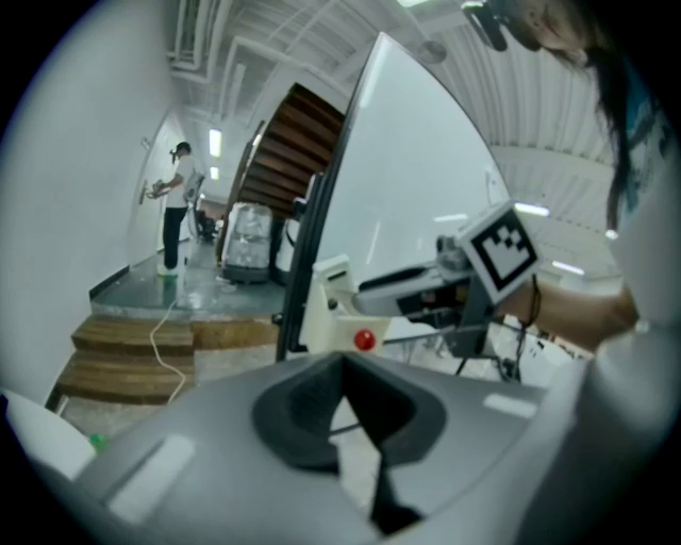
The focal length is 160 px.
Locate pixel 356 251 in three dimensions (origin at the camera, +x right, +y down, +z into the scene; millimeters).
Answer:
(28, -40, 309)

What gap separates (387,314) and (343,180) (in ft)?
0.779

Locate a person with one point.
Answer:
(176,208)

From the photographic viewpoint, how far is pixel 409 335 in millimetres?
450

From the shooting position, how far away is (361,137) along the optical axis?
0.257m

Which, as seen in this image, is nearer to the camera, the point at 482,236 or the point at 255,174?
the point at 482,236

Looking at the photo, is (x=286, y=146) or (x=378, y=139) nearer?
(x=378, y=139)

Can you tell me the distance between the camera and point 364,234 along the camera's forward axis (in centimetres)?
30.7

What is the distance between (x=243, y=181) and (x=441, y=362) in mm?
3976

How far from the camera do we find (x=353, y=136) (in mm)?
251

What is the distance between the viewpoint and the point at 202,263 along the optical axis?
217.5cm

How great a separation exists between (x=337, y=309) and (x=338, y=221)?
6.25 inches

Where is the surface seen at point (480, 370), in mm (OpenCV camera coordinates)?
(1999, 1437, 1678)

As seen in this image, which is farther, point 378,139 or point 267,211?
point 267,211

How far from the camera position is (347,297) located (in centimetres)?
26.0

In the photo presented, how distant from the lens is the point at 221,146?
217.2 cm

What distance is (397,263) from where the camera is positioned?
361mm

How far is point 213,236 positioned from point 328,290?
5304 mm
